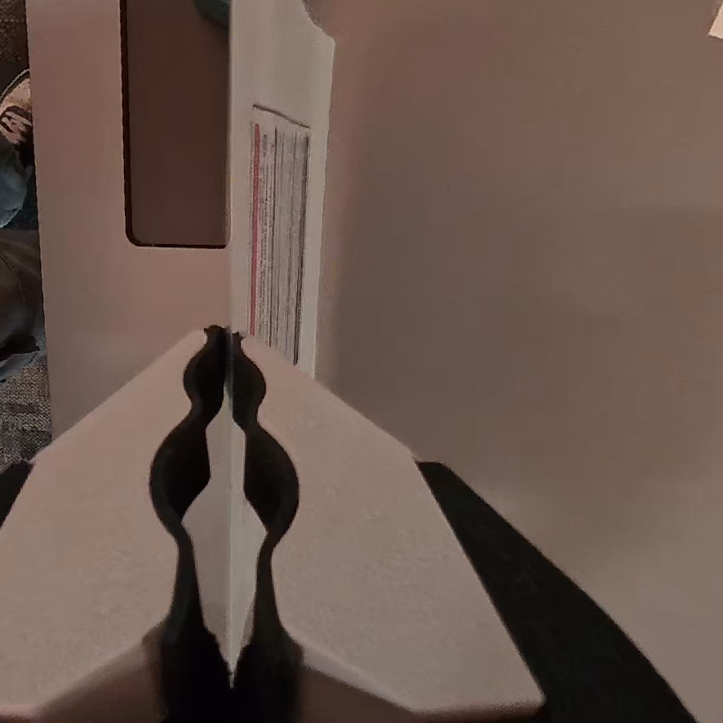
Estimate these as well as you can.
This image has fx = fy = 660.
Which is farther out, the spot at pixel (426, 628) or the spot at pixel (707, 608)?

the spot at pixel (707, 608)

Which is nearest the camera out of the spot at pixel (299, 106) and the spot at pixel (48, 477)?

The spot at pixel (48, 477) is closer.

What's the distance to the spot at pixel (338, 321) from the camera position, in millimetres?

I'd say 465 mm.

